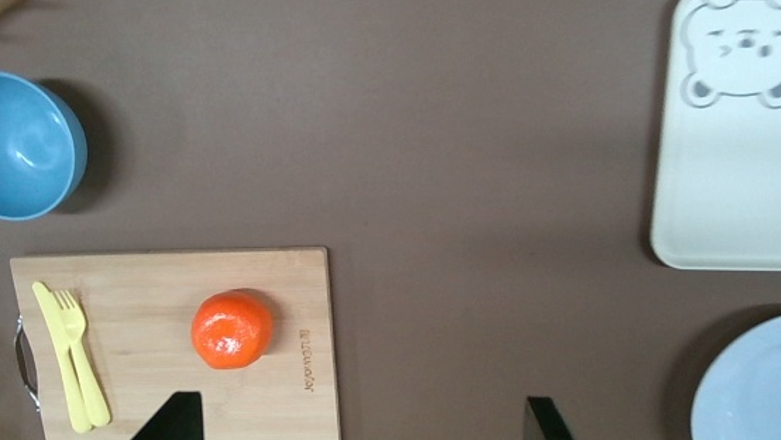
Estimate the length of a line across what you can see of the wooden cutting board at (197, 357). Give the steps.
Actual size ≈ 32.3 cm
Opposite edges: (35, 362), (333, 354)
Apparent size = √((333 - 35)² + (362 - 354)²) = 298 px
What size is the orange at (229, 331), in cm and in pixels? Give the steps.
Actual size ≈ 7.4 cm
Opposite edges: (202, 358), (260, 301)
Apparent size = √((260 - 202)² + (358 - 301)²) = 81 px
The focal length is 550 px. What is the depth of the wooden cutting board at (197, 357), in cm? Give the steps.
Depth = focal length · actual size / apparent size = 550 · 32.3 / 298 = 59.6 cm
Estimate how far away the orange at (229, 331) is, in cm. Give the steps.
Depth = focal length · actual size / apparent size = 550 · 7.4 / 81 = 50.2 cm
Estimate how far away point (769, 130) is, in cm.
50.8
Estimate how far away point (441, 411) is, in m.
0.587
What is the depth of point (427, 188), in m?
0.538
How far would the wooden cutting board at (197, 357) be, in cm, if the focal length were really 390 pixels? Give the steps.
Depth = focal length · actual size / apparent size = 390 · 32.3 / 298 = 42.3 cm
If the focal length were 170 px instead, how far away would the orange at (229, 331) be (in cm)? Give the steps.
Depth = focal length · actual size / apparent size = 170 · 7.4 / 81 = 15.5 cm
